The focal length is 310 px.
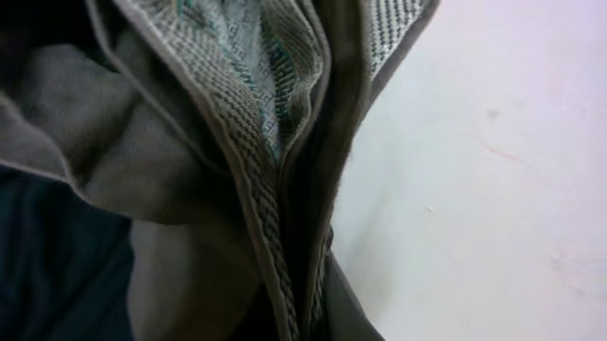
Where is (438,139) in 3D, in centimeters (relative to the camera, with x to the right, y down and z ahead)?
(9.1, -1.9, 20.1)

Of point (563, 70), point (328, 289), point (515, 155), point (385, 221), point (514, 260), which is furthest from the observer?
point (385, 221)

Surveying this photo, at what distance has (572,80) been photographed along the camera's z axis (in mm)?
160

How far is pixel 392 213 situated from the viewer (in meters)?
0.238

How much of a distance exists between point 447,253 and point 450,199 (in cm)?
4.4

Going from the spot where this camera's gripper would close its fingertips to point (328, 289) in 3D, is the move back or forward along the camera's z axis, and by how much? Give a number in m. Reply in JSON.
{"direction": "back", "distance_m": 0.021}

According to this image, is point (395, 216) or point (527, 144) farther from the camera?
point (395, 216)

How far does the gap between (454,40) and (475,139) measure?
61mm

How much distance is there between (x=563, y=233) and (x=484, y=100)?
9.3 centimetres

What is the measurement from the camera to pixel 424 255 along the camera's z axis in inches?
9.26

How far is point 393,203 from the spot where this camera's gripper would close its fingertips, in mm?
157

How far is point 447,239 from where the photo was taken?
0.727 ft

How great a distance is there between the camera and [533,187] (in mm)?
182

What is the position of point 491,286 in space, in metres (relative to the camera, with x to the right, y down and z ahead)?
(0.135, 0.083, 0.216)

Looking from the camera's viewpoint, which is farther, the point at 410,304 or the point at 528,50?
the point at 410,304

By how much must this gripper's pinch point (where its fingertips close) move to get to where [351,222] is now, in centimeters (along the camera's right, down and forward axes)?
(4.3, 1.0, 16.5)

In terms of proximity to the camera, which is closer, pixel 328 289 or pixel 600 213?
pixel 328 289

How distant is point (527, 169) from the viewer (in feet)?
0.591

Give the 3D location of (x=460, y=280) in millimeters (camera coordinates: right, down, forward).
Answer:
(119, 83, 227)

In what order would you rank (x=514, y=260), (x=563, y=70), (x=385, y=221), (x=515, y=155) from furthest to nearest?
(x=385, y=221) → (x=514, y=260) → (x=515, y=155) → (x=563, y=70)

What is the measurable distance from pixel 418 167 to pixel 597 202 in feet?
0.315

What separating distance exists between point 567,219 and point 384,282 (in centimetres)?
13.8

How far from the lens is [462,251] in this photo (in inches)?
8.60

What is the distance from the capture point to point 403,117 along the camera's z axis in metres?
0.208

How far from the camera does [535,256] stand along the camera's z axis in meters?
0.195

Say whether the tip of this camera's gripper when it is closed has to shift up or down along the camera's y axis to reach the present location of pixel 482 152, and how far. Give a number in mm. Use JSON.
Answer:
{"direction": "up", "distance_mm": 45}

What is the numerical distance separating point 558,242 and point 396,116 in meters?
0.125
